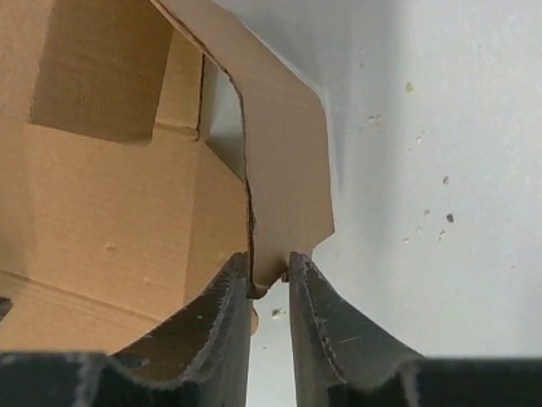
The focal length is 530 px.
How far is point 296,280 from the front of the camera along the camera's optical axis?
0.12 meters

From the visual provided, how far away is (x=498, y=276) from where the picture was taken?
0.663 feet

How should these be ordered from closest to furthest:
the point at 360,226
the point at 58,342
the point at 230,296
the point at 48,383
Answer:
1. the point at 48,383
2. the point at 230,296
3. the point at 360,226
4. the point at 58,342

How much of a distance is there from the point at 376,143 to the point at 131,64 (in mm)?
95

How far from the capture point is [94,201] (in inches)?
9.89

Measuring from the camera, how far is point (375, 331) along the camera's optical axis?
0.298 ft

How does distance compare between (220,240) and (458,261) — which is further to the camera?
(220,240)

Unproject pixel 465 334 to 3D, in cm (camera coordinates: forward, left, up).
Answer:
(21.3, -7.8, -5.2)

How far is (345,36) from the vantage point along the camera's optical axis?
197mm

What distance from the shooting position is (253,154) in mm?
137

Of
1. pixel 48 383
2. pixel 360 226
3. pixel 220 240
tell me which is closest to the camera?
pixel 48 383

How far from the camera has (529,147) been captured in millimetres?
186

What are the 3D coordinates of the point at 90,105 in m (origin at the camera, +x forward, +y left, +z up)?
(0.147, 0.051, 0.028)

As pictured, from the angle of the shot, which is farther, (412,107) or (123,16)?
(412,107)

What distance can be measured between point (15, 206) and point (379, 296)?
0.18 meters

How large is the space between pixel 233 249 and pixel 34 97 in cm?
12.5

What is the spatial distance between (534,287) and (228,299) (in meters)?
0.14

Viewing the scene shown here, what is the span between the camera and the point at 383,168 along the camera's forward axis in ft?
0.67

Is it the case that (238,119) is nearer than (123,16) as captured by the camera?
No

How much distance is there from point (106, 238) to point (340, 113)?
12.9cm

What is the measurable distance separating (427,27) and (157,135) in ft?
0.40

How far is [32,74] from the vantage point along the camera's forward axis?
0.409ft

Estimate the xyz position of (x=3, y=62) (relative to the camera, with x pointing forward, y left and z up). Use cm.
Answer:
(12.6, 6.5, 3.4)
